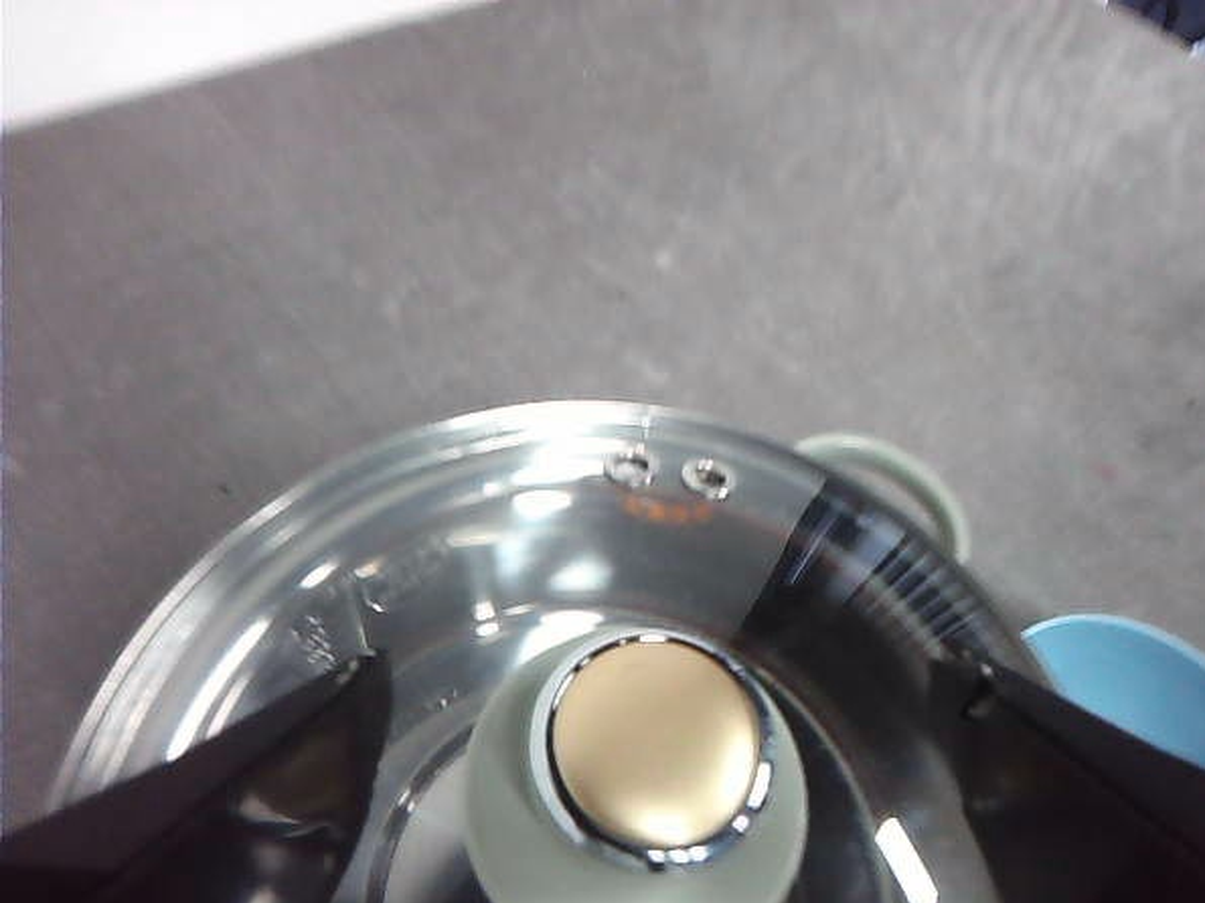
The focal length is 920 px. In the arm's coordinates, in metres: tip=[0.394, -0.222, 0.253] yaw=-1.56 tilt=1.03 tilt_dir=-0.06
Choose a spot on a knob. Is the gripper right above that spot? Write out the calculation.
Knob: pixel (659, 752)
Where the gripper would land: (633, 790)
Offset right in the picture ≈ 0.005 m
Offset up in the picture ≈ 0.007 m
Picture right, in the arm's axes = (cos(yaw), sin(yaw)) = (cos(-1.56), sin(-1.56)) = (0.011, -1.000)
Picture up, in the arm's axes = (-sin(yaw), cos(yaw)) = (1.000, 0.011)
Move = offset right · picture right + offset up · picture up = 0.005 · (0.011, -1.000) + 0.007 · (1.000, 0.011) = (0.007, -0.005) m
Goal = tip + move = (0.394, -0.222) + (0.007, -0.005) = (0.401, -0.227) m
Length of the move = √(0.007² + (-0.005)²) = 0.009 m
Lined up (within 0.02 m)? 0.009 < 0.02, so yes
